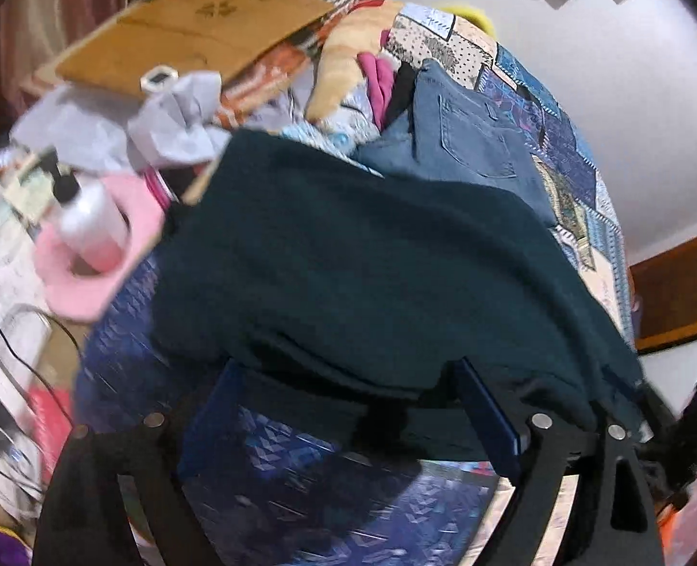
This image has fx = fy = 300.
When you look at this picture and think about how far things are from the camera, which would you say is nearer, the spot at (303, 64) or the spot at (547, 140)?
Going with the spot at (303, 64).
Measure how far the spot at (547, 140) and the spot at (158, 119) are from each other. Give it in mm.
Somewhere around 754 mm.
How far away from the viewer does the spot at (227, 334) sit, in mm?
The camera is 129 mm from the spot at (227, 334).
